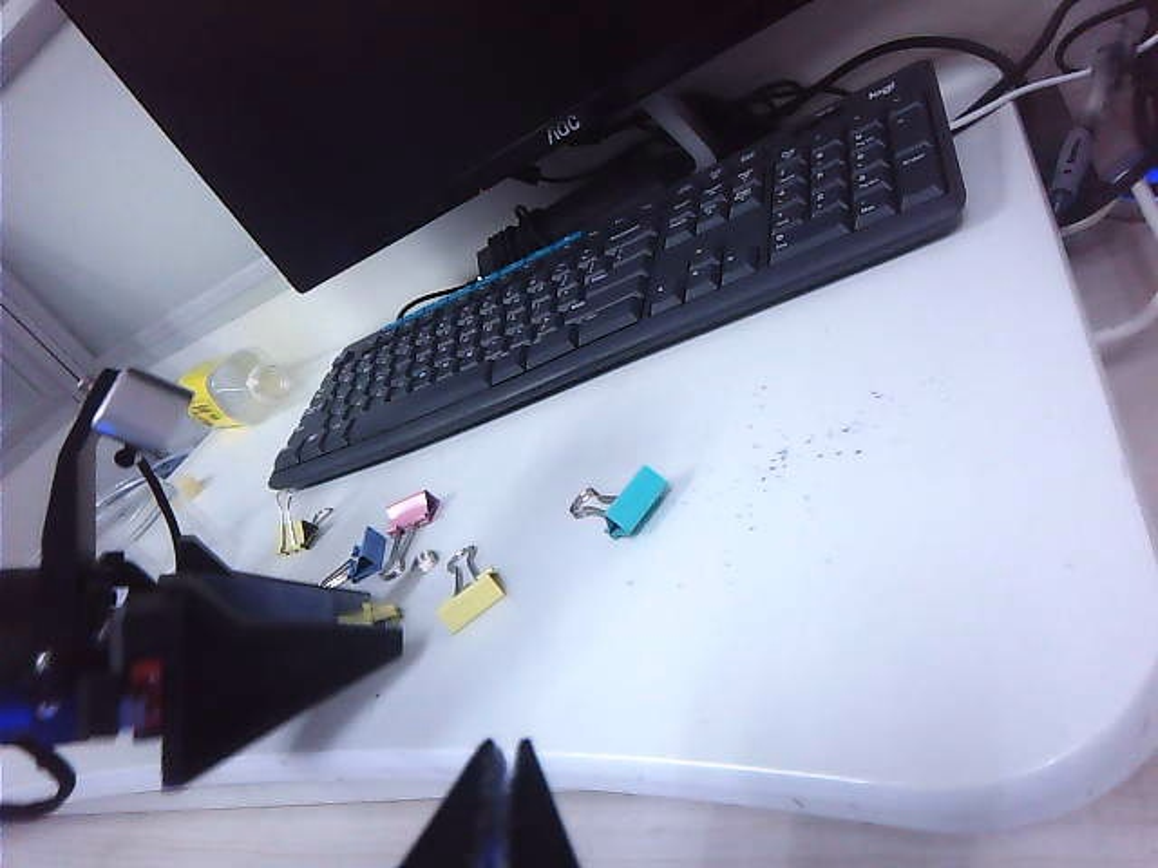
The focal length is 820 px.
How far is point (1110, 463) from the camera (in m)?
0.212
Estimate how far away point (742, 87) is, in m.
0.547
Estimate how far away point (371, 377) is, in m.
0.550
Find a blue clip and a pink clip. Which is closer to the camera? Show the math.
Blue clip: at (625, 514), depth ≈ 29.6 cm
Pink clip: at (417, 510), depth ≈ 40.4 cm
Comparison: 29.6 < 40.4
Closer to the camera: blue clip
